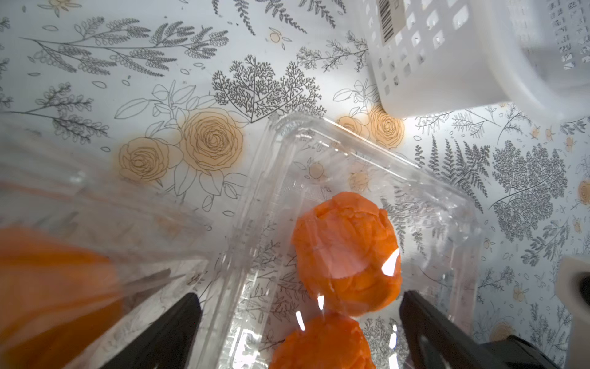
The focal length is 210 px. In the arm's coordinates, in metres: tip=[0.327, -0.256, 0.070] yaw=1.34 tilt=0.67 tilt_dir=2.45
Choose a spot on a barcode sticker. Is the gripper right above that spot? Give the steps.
Barcode sticker: at (392, 13)
Spot straight below the gripper: (273, 269)
Offset right in the picture ≈ 0.065 m
Offset up in the picture ≈ 0.158 m
Picture right, in the arm's axes = (cos(yaw), sin(yaw)) = (cos(1.34), sin(1.34)) = (0.229, 0.973)
Picture up, in the arm's axes = (-sin(yaw), cos(yaw)) = (-0.973, 0.229)
Move = offset right · picture right + offset up · picture up = 0.065 · (0.229, 0.973) + 0.158 · (-0.973, 0.229) = (-0.139, 0.099) m
New position = tip + move = (0.327, -0.256) + (-0.139, 0.099) = (0.188, -0.157) m
Distance to move = √((-0.139)² + 0.099²) = 0.171 m
Lined up (within 0.02 m)? 0.171 ≥ 0.02, so no
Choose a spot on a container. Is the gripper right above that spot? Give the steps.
Container: at (314, 162)
Spot straight below the gripper: (273, 269)
Offset right in the picture ≈ 0.031 m
Offset up in the picture ≈ 0.073 m
Picture right, in the arm's axes = (cos(yaw), sin(yaw)) = (cos(1.34), sin(1.34)) = (0.229, 0.973)
Picture up, in the arm's axes = (-sin(yaw), cos(yaw)) = (-0.973, 0.229)
Move = offset right · picture right + offset up · picture up = 0.031 · (0.229, 0.973) + 0.073 · (-0.973, 0.229) = (-0.064, 0.047) m
New position = tip + move = (0.327, -0.256) + (-0.064, 0.047) = (0.263, -0.209) m
Distance to move = √((-0.064)² + 0.047²) = 0.079 m
Lined up (within 0.02 m)? 0.079 ≥ 0.02, so no
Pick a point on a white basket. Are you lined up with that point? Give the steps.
White basket: at (472, 53)
Spot straight below the gripper: (273, 269)
Offset right in the picture ≈ 0.065 m
Offset up in the picture ≈ 0.103 m
Picture right, in the arm's axes = (cos(yaw), sin(yaw)) = (cos(1.34), sin(1.34)) = (0.229, 0.973)
Picture up, in the arm's axes = (-sin(yaw), cos(yaw)) = (-0.973, 0.229)
Move = offset right · picture right + offset up · picture up = 0.065 · (0.229, 0.973) + 0.103 · (-0.973, 0.229) = (-0.085, 0.087) m
New position = tip + move = (0.327, -0.256) + (-0.085, 0.087) = (0.242, -0.169) m
Distance to move = √((-0.085)² + 0.087²) = 0.122 m
Lined up (within 0.02 m)? 0.122 ≥ 0.02, so no
